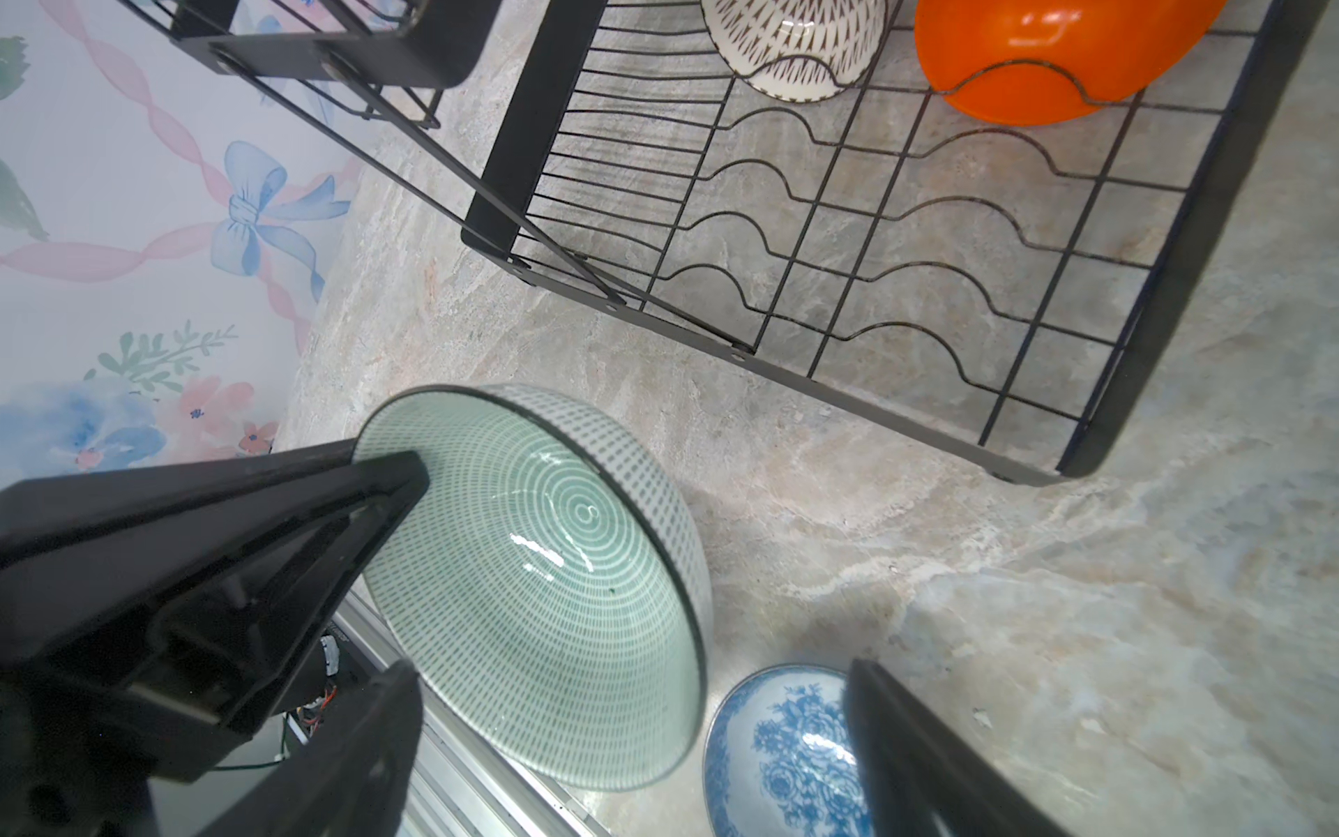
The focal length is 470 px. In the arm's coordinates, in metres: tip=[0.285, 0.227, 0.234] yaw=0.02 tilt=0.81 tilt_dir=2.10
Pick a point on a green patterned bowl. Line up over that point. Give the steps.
Green patterned bowl: pixel (541, 585)
Going straight down, the gripper lands at: (793, 578)
Error right in the image ~ -0.059 m
Error up in the image ~ 0.010 m
Image right, in the arm's axes = (cos(yaw), sin(yaw)) = (cos(0.02), sin(0.02)) = (1.000, 0.020)
Image up, in the arm's axes = (-sin(yaw), cos(yaw)) = (-0.020, 1.000)
Move = error right * image right + error up * image up = -0.059 * (1.000, 0.020) + 0.010 * (-0.020, 1.000) = (-0.059, 0.009) m
Target = tip + move = (0.285, 0.227) + (-0.059, 0.009) = (0.226, 0.236) m
Distance to move = sqrt((-0.059)**2 + 0.009**2) = 0.060 m
Lined up to begin with (within 0.02 m)? 0.060 >= 0.02, so no
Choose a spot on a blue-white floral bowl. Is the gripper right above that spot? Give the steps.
Blue-white floral bowl: pixel (778, 774)
Going straight down, the gripper lands at: (793, 578)
Error right in the image ~ -0.014 m
Error up in the image ~ -0.099 m
Image right, in the arm's axes = (cos(yaw), sin(yaw)) = (cos(0.02), sin(0.02)) = (1.000, 0.020)
Image up, in the arm's axes = (-sin(yaw), cos(yaw)) = (-0.020, 1.000)
Move = error right * image right + error up * image up = -0.014 * (1.000, 0.020) + (-0.099) * (-0.020, 1.000) = (-0.012, -0.099) m
Target = tip + move = (0.285, 0.227) + (-0.012, -0.099) = (0.273, 0.128) m
Distance to move = sqrt((-0.012)**2 + (-0.099)**2) = 0.100 m
Lined up (within 0.02 m)? 0.100 >= 0.02, so no
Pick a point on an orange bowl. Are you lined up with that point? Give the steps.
Orange bowl: pixel (1118, 42)
Going straight down, the gripper lands at: (793, 578)
Error right in the image ~ 0.169 m
Error up in the image ~ 0.232 m
Image right, in the arm's axes = (cos(yaw), sin(yaw)) = (cos(0.02), sin(0.02)) = (1.000, 0.020)
Image up, in the arm's axes = (-sin(yaw), cos(yaw)) = (-0.020, 1.000)
Move = error right * image right + error up * image up = 0.169 * (1.000, 0.020) + 0.232 * (-0.020, 1.000) = (0.164, 0.235) m
Target = tip + move = (0.285, 0.227) + (0.164, 0.235) = (0.449, 0.462) m
Distance to move = sqrt(0.164**2 + 0.235**2) = 0.287 m
Lined up (within 0.02 m)? 0.287 >= 0.02, so no
